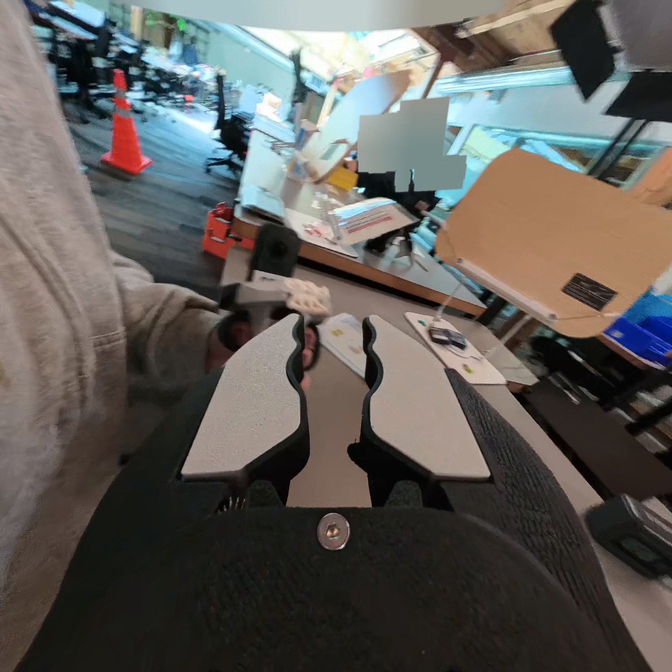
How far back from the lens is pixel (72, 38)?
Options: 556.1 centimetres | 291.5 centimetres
291.5 centimetres
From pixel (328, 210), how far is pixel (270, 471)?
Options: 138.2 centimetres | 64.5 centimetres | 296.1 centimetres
64.5 centimetres
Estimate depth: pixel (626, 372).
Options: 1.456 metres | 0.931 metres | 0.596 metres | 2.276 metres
1.456 metres
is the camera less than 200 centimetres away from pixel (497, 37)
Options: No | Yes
No
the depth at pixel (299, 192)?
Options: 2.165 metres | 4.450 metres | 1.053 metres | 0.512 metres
1.053 metres
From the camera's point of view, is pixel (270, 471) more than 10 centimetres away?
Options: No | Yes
No
